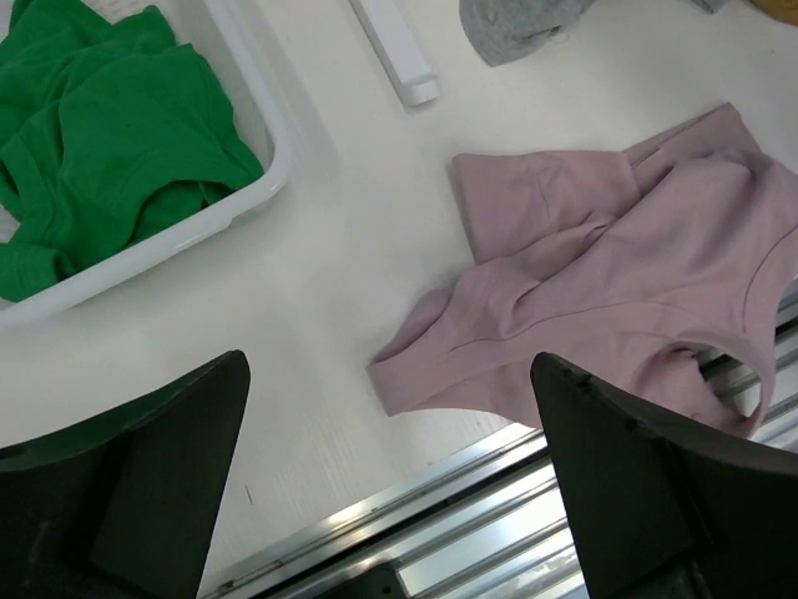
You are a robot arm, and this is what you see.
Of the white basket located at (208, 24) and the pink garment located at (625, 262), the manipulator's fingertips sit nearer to the pink garment.
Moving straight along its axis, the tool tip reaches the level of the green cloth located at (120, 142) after 0.221 m.
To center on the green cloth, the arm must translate left.
